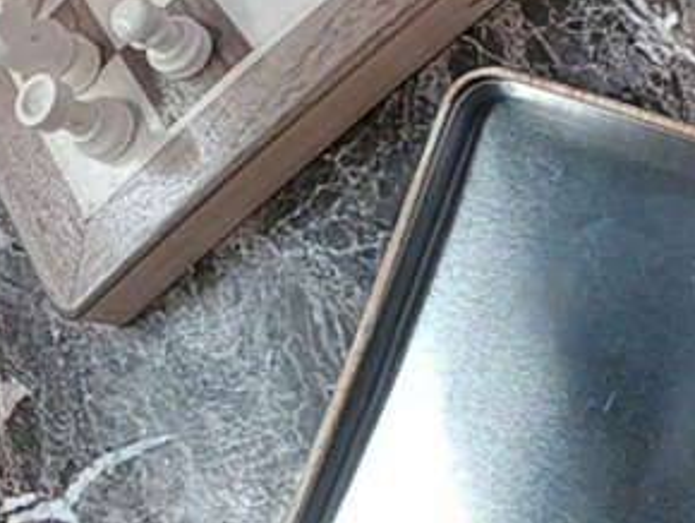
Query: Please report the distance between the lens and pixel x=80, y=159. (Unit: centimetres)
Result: 21.3 cm, roughly.
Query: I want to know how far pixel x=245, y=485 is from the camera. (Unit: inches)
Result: That's 8.3 in.
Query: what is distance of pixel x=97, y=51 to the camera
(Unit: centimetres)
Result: I'd estimate 21.6 cm.
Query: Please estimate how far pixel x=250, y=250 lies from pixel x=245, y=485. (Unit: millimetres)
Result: Approximately 63 mm.
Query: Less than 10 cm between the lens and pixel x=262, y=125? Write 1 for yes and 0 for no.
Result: 0
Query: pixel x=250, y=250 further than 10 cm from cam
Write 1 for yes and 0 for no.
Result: 1
